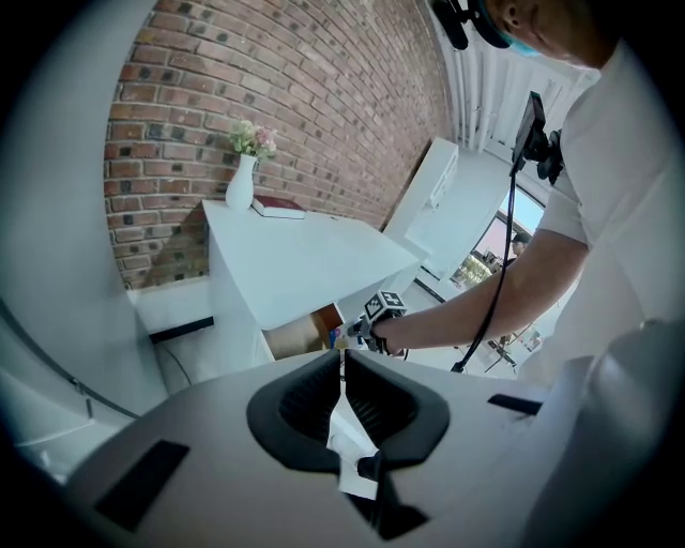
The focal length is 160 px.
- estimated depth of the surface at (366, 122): 0.799 m
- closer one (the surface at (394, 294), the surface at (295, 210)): the surface at (394, 294)
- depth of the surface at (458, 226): 2.430 m
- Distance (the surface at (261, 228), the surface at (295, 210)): 0.235 m
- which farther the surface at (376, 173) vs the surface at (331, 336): the surface at (376, 173)
